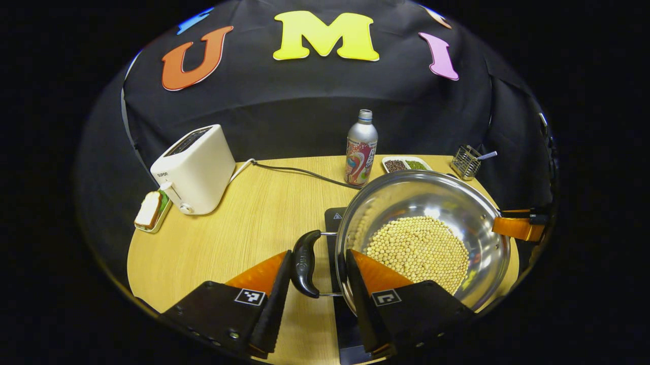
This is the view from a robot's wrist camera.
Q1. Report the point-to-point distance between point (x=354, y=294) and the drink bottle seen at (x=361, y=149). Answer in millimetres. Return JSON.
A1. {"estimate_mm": 267}

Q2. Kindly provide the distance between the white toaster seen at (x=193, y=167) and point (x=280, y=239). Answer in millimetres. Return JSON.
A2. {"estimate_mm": 223}

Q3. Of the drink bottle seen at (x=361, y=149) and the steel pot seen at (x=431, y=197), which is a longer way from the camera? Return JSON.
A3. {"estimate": "drink bottle"}

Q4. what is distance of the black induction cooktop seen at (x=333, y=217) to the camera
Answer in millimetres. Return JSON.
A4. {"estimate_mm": 280}

